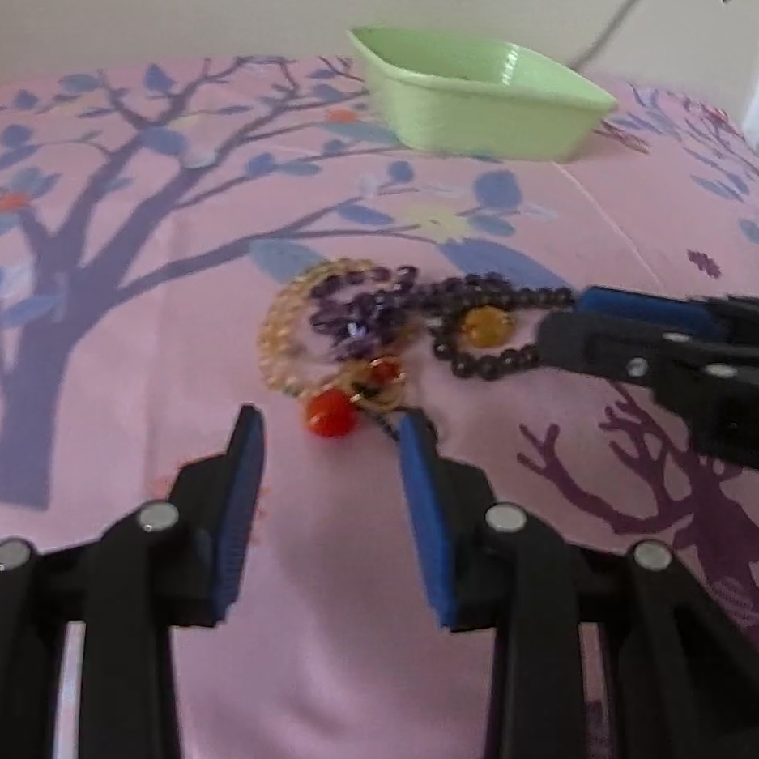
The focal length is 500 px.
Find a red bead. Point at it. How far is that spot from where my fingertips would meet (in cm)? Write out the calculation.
Where the fingertips would meet: pixel (327, 439), depth: about 13.1 cm
Red bead: pixel (329, 415), depth: about 14.6 cm
Ahead = object depth - fingertip depth = 14.6 - 13.1 = 1.5 cm
Right of the fingertips: about 0.1 cm
Down from the fingertips: about -0.3 cm
Distance = sqrt(ahead^2 + right^2 + down^2) = sqrt(1.5^2 + 0.1^2 + (-0.3)^2) = 1.5 cm
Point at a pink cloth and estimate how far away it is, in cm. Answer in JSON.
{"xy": [0, 323], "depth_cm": 17.0}
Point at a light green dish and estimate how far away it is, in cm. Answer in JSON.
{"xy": [450, 92], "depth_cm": 25.7}
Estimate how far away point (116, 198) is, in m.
0.24
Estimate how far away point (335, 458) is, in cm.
14.6
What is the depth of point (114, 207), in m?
0.23
